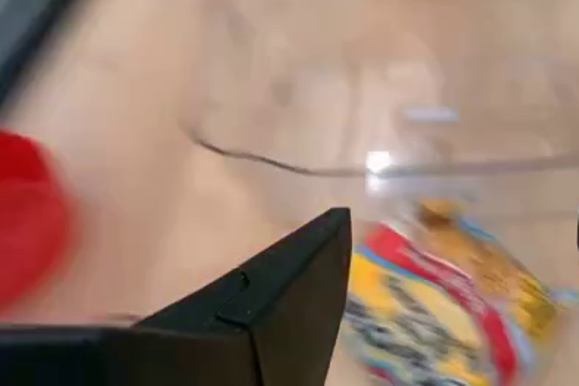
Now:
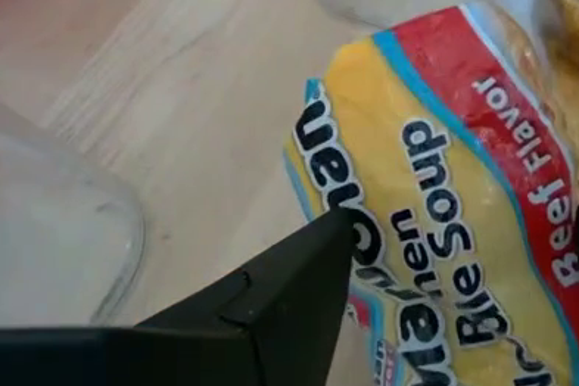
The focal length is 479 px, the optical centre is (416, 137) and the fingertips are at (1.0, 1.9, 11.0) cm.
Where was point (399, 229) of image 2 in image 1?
[395, 320]
